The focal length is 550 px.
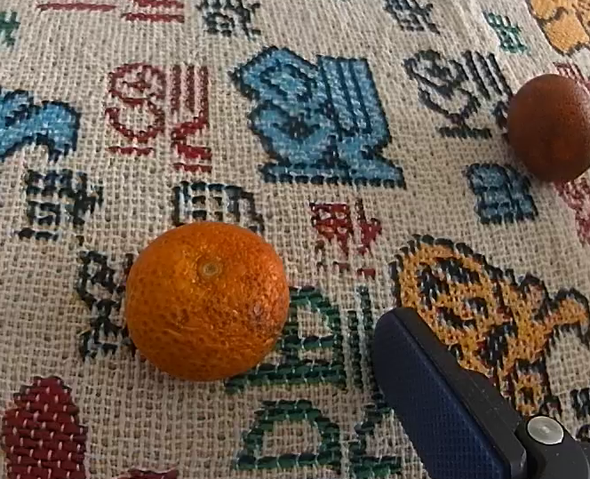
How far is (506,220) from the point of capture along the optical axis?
0.494ft

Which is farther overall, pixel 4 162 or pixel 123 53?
pixel 123 53

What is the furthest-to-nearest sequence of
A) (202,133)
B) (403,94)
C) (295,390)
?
1. (403,94)
2. (202,133)
3. (295,390)

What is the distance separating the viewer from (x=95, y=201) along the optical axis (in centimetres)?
12.5

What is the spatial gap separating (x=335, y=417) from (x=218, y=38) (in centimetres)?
11.5

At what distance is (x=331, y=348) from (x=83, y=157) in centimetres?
7.7

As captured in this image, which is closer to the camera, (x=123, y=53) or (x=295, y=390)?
(x=295, y=390)

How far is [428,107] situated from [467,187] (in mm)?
30

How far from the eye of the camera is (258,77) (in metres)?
0.156

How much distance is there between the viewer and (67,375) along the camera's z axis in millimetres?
105

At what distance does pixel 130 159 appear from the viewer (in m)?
0.133

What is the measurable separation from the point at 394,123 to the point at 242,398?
0.296 ft

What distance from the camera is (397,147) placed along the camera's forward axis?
0.154 metres

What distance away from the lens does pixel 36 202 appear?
0.121 m

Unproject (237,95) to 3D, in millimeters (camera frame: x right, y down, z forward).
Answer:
(-16, -41, 151)

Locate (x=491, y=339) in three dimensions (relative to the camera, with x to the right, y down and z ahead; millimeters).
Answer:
(51, 26, 132)

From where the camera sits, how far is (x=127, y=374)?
0.108 meters

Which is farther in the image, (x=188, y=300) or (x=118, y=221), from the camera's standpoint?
(x=118, y=221)

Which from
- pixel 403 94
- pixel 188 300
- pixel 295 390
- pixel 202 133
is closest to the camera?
pixel 188 300

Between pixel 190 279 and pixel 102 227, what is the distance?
0.038 metres

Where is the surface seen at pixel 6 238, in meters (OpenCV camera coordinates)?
(-0.066, 0.001, 0.115)

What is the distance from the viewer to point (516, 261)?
145 mm

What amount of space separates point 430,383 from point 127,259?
0.071m
